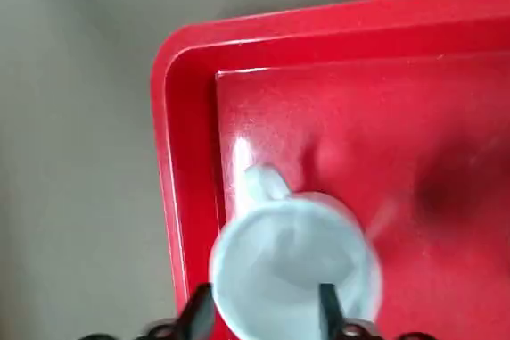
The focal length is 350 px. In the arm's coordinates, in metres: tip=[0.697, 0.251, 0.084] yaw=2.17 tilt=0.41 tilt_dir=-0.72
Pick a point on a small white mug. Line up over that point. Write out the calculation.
Small white mug: pixel (294, 274)
Where the gripper would land: (304, 254)
Error right in the image ≈ -0.005 m
Error up in the image ≈ -0.012 m
Image right, in the arm's axes = (cos(yaw), sin(yaw)) = (cos(2.17), sin(2.17)) = (-0.564, 0.826)
Image up, in the arm's axes = (-sin(yaw), cos(yaw)) = (-0.826, -0.564)
Move = error right · image right + error up · image up = -0.005 · (-0.564, 0.826) + (-0.012) · (-0.826, -0.564) = (0.013, 0.003) m
Target = tip + move = (0.697, 0.251) + (0.013, 0.003) = (0.710, 0.254) m
Length of the move = √(0.013² + 0.003²) = 0.013 m
Lined up before moving (within 0.02 m)? 0.013 < 0.02, so yes
